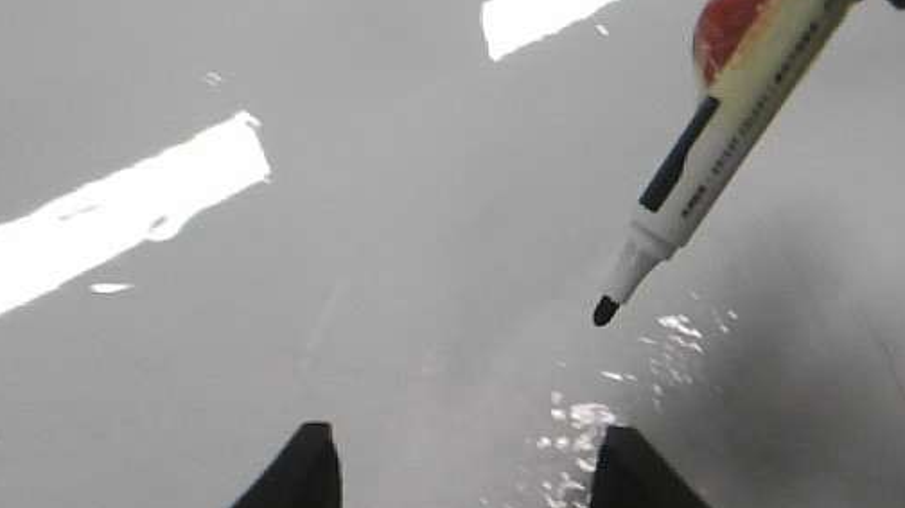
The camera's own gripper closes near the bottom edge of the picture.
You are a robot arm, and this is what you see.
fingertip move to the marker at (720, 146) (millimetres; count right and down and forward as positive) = [57, -23, 88]
